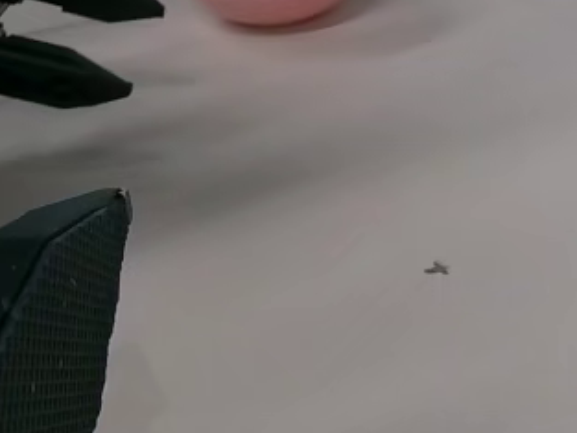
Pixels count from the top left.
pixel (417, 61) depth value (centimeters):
39.6
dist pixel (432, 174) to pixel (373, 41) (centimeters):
14.2
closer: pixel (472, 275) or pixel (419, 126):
pixel (472, 275)
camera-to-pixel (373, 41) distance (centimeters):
42.0
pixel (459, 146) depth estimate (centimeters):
32.2
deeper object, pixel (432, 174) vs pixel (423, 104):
pixel (423, 104)
